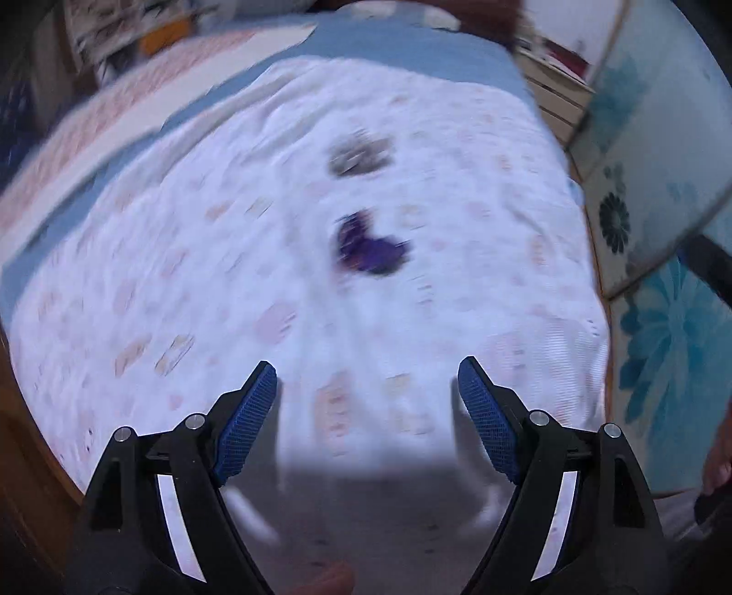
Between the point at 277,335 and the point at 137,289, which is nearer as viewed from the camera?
the point at 277,335

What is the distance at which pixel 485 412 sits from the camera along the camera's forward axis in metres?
0.085

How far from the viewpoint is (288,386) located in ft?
0.404

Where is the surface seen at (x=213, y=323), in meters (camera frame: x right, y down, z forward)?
(-0.087, 0.017, 0.145)

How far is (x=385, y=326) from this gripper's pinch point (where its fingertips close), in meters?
0.028

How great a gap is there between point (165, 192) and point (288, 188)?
15.0 cm

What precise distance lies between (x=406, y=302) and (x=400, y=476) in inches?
3.78

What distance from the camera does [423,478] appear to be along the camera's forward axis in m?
0.103

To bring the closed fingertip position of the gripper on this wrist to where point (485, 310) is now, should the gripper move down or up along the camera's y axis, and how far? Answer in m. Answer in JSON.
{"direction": "up", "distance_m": 0.024}

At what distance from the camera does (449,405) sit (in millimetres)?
123

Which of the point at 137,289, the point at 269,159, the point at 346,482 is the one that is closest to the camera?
the point at 346,482

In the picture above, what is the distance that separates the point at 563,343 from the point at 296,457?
0.169m

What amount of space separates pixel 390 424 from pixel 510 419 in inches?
2.17

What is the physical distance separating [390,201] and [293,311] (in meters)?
0.130

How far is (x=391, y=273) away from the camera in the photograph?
180 mm

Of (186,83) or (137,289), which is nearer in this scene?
(137,289)

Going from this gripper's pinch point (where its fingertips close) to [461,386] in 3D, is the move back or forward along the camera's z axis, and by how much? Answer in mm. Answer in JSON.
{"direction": "back", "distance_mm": 19}

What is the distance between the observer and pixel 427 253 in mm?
191

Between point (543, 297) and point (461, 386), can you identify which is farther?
point (543, 297)

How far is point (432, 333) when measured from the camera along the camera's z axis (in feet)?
0.481

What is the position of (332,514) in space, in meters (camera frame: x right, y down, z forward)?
(-0.014, 0.095, 0.093)

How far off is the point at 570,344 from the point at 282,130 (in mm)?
358

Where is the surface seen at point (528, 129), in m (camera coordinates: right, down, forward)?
(0.256, -0.257, 0.332)

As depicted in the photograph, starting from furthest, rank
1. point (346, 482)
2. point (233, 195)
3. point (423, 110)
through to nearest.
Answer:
1. point (423, 110)
2. point (233, 195)
3. point (346, 482)

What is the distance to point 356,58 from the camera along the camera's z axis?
0.483 metres

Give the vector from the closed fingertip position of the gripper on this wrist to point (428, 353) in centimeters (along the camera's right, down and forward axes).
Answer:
(3.2, -0.4, 0.8)

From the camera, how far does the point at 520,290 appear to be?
0.176 m
